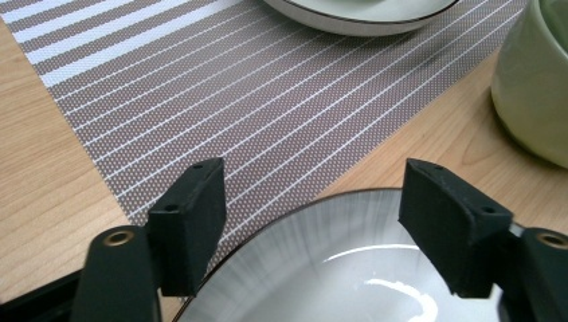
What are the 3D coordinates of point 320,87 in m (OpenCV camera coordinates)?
(0.024, -0.048, 0.189)

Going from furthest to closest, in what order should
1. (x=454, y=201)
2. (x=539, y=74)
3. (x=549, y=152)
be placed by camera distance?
(x=549, y=152), (x=539, y=74), (x=454, y=201)

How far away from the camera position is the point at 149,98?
17.6 cm

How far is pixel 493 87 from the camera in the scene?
180mm

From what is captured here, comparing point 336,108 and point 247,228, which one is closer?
point 247,228

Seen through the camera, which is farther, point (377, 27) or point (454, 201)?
point (377, 27)

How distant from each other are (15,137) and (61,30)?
0.085m

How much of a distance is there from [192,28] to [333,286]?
0.620 feet

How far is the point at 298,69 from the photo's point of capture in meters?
0.195

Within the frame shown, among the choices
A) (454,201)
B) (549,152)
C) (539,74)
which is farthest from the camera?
(549,152)

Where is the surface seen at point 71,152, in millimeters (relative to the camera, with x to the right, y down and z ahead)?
(-115, -5, 157)

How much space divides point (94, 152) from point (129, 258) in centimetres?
12.4

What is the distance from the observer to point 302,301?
0.122 meters

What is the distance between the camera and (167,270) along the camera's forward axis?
0.071 meters

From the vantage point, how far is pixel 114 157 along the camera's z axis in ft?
0.516

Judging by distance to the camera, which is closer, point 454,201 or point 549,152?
point 454,201

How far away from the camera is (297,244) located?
11.7 centimetres

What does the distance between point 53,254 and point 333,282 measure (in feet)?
0.422

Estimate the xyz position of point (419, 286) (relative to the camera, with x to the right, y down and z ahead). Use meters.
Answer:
(0.061, 0.057, 0.130)

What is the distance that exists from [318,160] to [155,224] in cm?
11.1

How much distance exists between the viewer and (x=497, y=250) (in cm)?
6.7

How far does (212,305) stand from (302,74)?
0.482 feet

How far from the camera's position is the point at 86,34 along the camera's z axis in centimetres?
19.6
